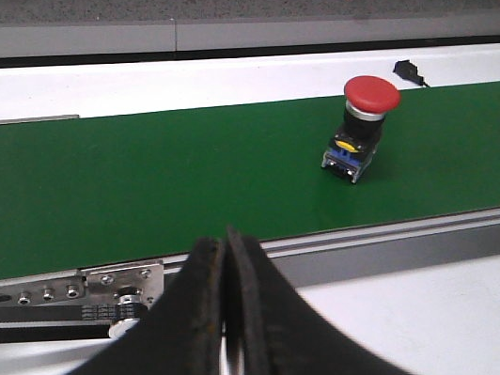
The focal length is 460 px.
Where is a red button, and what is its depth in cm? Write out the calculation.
Location: (370, 93)
Endpoints: (345, 85), (397, 103)
Size in pixels = √((397 − 345)² + (103 − 85)²) = 55 px
Actual size ≈ 3.7 cm
Depth = focal length × actual size ÷ size in pixels = 460 × 3.7 ÷ 55 = 30.9 cm
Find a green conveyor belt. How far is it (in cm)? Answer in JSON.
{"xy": [70, 194], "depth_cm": 33.8}
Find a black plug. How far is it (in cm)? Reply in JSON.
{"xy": [404, 69], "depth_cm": 60.2}
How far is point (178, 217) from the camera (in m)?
0.329
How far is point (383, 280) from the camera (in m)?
0.387
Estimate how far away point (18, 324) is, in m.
0.280
